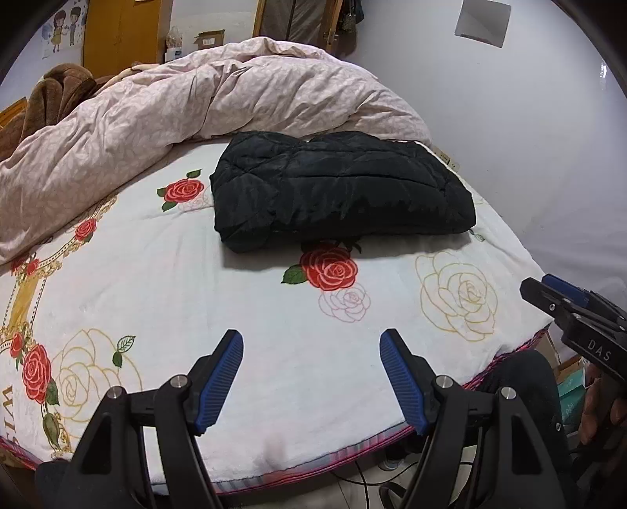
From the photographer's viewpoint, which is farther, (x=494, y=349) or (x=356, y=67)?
(x=356, y=67)

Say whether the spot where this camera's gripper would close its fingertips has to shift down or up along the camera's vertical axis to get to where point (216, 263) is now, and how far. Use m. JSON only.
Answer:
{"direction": "up", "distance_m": 0.042}

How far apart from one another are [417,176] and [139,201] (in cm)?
54.4

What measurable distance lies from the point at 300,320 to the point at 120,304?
261 millimetres

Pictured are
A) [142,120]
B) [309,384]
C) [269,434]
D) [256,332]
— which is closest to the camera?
[269,434]

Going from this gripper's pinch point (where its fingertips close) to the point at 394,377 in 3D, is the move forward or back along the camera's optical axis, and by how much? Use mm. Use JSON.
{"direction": "back", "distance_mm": 36}

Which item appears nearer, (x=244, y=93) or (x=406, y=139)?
(x=244, y=93)

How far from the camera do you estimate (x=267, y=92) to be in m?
0.50

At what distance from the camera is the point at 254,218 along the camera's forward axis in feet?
0.99

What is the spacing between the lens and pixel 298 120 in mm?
583

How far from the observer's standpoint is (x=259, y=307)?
11.97 inches

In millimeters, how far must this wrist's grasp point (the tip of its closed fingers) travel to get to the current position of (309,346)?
164

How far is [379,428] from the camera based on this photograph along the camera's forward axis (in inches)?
9.17

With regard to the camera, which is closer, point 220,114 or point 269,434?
point 269,434

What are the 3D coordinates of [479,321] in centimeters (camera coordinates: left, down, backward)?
(-29.0, 9.0, -33.1)

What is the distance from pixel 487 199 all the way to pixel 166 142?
1.45 metres

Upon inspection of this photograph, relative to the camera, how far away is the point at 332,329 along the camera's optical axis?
0.30 meters

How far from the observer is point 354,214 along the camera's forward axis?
32.8cm

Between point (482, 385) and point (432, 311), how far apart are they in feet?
0.52

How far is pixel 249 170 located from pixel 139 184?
1.028 ft

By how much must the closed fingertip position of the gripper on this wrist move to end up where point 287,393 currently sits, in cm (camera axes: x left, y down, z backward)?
(2.5, 10.6, -11.4)

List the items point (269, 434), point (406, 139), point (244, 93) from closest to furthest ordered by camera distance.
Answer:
point (269, 434), point (244, 93), point (406, 139)

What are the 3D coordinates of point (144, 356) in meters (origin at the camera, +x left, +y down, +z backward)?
(0.202, 0.107, -0.228)

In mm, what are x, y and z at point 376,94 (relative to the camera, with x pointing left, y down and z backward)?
(-206, -541, -584)

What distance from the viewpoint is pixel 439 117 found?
115.6cm

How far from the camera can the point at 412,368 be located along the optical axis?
0.08m

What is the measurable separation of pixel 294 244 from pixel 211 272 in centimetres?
13.4
